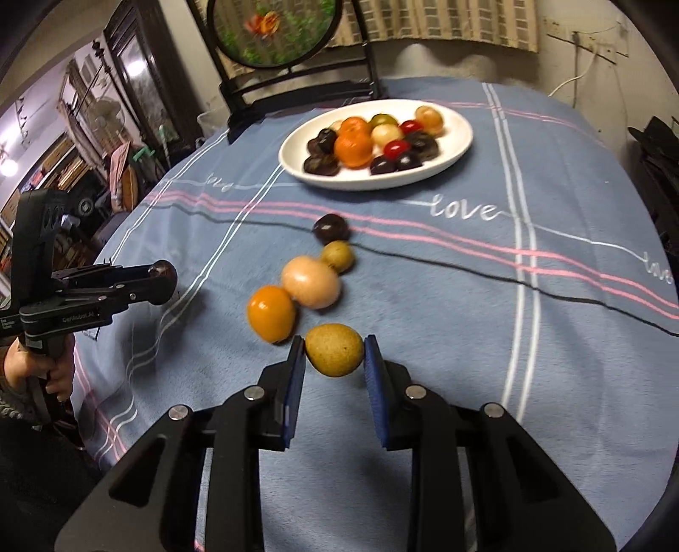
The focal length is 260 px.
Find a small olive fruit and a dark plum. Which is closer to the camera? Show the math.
Small olive fruit: pixel (338, 256), depth ≈ 20.6 cm
Dark plum: pixel (331, 228), depth ≈ 23.0 cm
Compare the depths: 20.6 < 23.0
Closer: small olive fruit
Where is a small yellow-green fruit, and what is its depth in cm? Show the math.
Location: (334, 349)
Endpoints: (331, 323), (339, 377)
Span in pixels = √((339 - 331)² + (377 - 323)²) = 55 px
Physical span ≈ 2.5 cm
Depth = focal length × physical span / span in pixels = 260 × 2.5 / 55 = 11.8 cm
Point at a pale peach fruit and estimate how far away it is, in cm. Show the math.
Location: (311, 281)
Endpoints: (290, 261), (333, 304)
Span in pixels = √((333 - 290)² + (304 - 261)²) = 61 px
Physical span ≈ 4.6 cm
Depth = focal length × physical span / span in pixels = 260 × 4.6 / 61 = 19.6 cm
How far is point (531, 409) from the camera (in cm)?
11.5
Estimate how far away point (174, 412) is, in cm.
5.9
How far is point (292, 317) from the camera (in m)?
0.188
